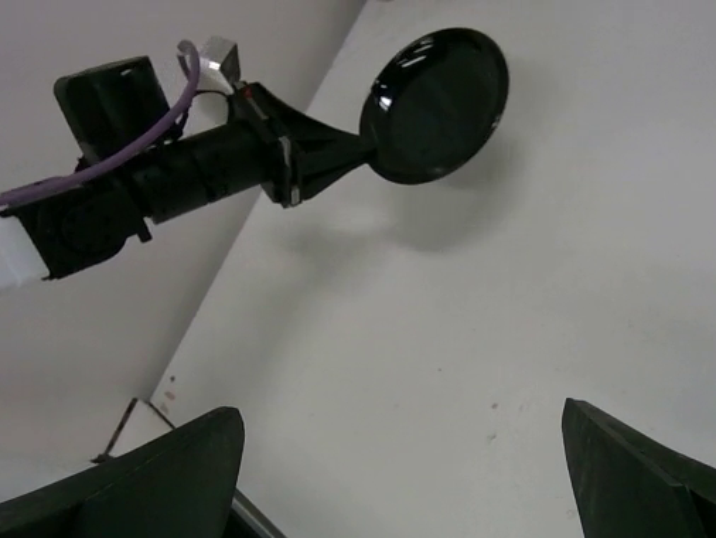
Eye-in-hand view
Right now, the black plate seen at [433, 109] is 43.7 centimeters from the gripper tips.
